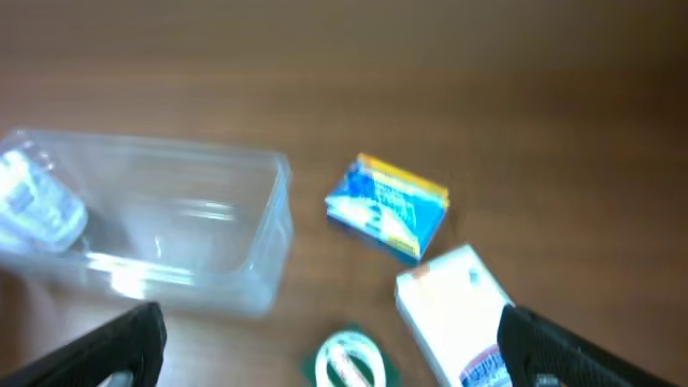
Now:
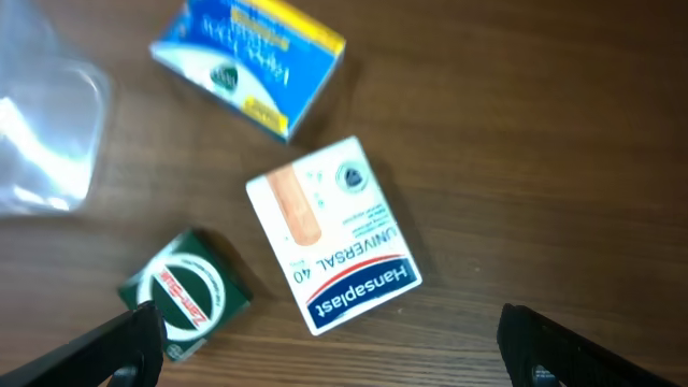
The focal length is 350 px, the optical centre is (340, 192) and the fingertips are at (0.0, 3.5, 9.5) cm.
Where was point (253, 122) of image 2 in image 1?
[391, 249]
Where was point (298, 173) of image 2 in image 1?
[433, 270]
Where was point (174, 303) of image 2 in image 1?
[344, 380]
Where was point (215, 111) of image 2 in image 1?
[360, 245]
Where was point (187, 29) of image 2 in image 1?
[346, 187]
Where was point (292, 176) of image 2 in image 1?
[429, 271]
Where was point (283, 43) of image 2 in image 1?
[409, 191]
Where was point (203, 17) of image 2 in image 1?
[356, 180]
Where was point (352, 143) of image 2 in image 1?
[468, 248]
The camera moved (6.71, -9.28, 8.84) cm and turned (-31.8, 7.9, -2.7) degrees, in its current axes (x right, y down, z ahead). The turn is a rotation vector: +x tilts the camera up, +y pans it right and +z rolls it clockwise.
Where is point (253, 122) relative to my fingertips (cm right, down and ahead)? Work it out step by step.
In image 1: (391, 249)
Lens distortion: small
Without the rotation = (391, 249) rotated by (31.8, -7.9, 2.7) degrees = (345, 48)
Parallax in x = 345 - 253 = 92 px
Pixels from centre = 345 - 340 = 5 px
Depth = (focal length × move right - pixels from centre × move ahead) / parallax = (350 × 6.71 - 5 × 8.84) / 92 = (2348.5 - 44.2) / 92 = 2304.3 / 92 = 25.0 cm
Right of the camera = (x - centre x) × depth / focal length = (253 - 340) × 25.0 / 350 = -6.2 cm
Down from the camera = (y - centre y) × depth / focal length = (122 - 192) × 25.0 / 350 = -5.0 cm
Offset = (right, down, depth) - fingertips = (-6.2, -5.0, 25.0) - (0.0, 3.5, 9.5) = (-6.2, -8.5, 15.5) cm
Between the fingers? no
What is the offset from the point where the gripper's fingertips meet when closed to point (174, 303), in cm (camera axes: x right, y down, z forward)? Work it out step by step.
In image 1: (344, 380)
Lens distortion: small
Without the rotation = (344, 380) rotated by (31.8, -7.9, 2.7) degrees = (293, 170)
Parallax in y = 170 - 303 = -133 px
Pixels from centre = 170 - 192 = -22 px
Depth = (focal length × move down - pixels from centre × move ahead) / parallax = (350 × (-9.28) - (-22) × 8.84) / (-133) = (-3248 - (-194.48)) / (-133) = -3053.52 / (-133) = 23.0 cm
Right of the camera = (x - centre x) × depth / focal length = (174 - 340) × 23.0 / 350 = -10.9 cm
Down from the camera = (y - centre y) × depth / focal length = (303 - 192) × 23.0 / 350 = 7.3 cm
Offset = (right, down, depth) - fingertips = (-10.9, 7.3, 23.0) - (0.0, 3.5, 9.5) = (-10.9, 3.8, 13.5) cm
Between the fingers? no
